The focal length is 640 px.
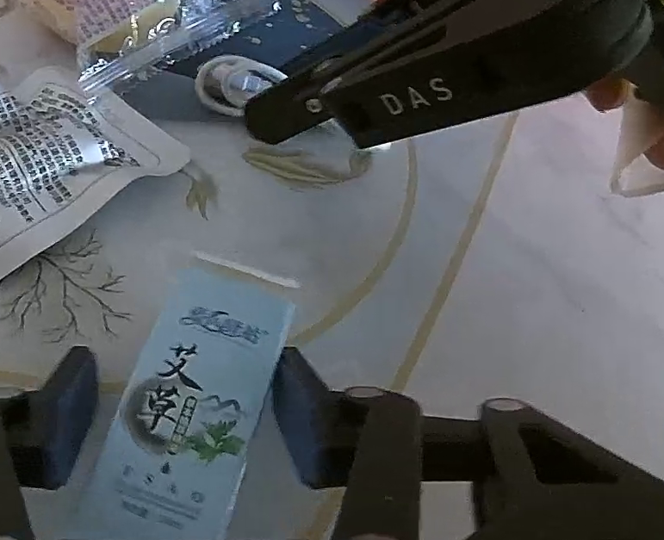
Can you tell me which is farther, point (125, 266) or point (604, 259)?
point (604, 259)

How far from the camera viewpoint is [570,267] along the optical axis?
0.248m

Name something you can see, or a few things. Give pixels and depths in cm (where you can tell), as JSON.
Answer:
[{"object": "light-blue herbal sachet", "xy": [181, 452], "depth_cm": 12.4}, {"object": "cable", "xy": [225, 83]}]

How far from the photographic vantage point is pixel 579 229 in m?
0.263

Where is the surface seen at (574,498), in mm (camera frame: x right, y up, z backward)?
(31, -28, -74)

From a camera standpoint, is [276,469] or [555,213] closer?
[276,469]

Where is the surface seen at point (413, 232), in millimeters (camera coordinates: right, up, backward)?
(29, 13, -231)

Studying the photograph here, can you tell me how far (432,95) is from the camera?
139 mm

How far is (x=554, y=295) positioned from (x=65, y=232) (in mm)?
174

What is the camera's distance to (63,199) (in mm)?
180

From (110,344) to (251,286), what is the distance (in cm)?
4.9

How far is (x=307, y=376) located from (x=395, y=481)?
0.048 metres

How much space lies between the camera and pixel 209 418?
0.130 meters

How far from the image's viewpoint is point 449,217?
0.240 m

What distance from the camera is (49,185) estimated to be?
7.07 inches

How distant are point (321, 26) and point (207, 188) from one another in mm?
121

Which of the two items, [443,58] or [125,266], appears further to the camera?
[125,266]

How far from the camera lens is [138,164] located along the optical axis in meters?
0.199
